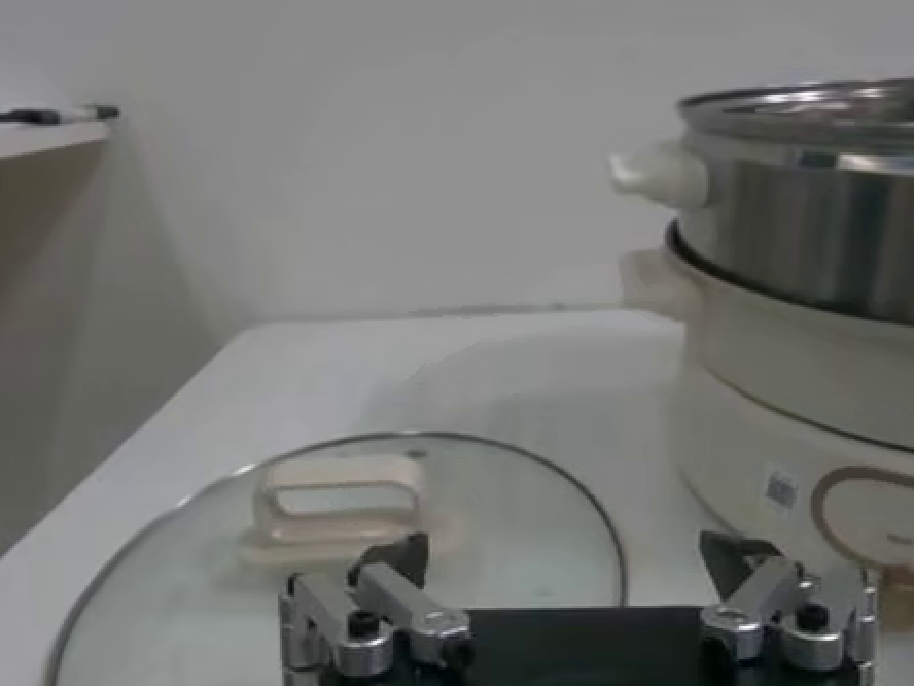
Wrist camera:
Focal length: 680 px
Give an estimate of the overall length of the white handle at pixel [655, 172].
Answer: Looks like 4.8 cm.
